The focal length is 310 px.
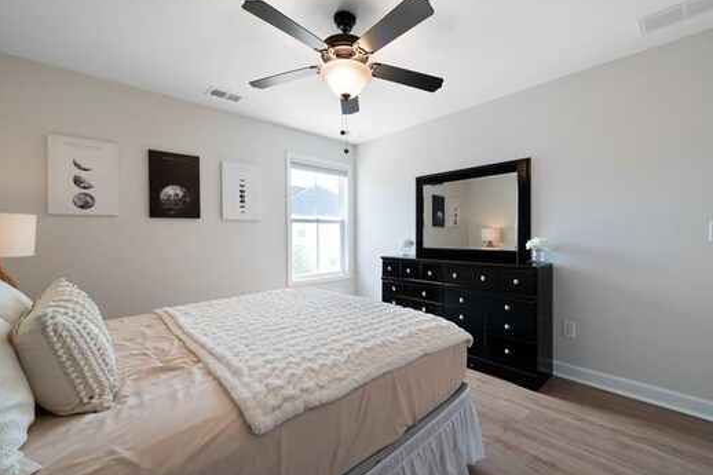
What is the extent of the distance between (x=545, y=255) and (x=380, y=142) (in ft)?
8.02

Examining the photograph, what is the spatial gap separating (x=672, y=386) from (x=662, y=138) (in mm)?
1748

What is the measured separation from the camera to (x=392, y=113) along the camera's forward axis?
11.1 feet

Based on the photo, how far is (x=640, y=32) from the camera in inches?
76.5

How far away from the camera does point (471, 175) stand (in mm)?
3191

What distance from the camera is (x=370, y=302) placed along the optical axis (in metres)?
2.09

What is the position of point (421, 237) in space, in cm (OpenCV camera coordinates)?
(79, -1, 368)

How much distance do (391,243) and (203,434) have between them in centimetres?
334

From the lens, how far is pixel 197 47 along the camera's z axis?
2.22m

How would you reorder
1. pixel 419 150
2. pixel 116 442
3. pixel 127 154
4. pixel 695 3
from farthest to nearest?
pixel 419 150, pixel 127 154, pixel 695 3, pixel 116 442

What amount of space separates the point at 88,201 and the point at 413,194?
3098 mm

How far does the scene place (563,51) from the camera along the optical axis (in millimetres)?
2182

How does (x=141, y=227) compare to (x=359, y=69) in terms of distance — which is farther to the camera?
(x=141, y=227)

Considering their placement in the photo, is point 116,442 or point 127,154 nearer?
point 116,442

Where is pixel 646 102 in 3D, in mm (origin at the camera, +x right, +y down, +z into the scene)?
(2134, -994, 2172)

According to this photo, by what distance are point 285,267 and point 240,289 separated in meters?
0.57

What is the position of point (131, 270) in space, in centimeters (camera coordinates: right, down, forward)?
(-195, 28, 285)

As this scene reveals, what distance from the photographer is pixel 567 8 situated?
1742 millimetres

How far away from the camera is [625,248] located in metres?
2.29

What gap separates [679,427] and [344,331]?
2258 mm

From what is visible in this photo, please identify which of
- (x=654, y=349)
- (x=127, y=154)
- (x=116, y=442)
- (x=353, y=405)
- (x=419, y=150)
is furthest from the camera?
(x=419, y=150)

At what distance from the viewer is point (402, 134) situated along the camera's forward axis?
3899mm

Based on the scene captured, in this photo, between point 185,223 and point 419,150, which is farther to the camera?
point 419,150
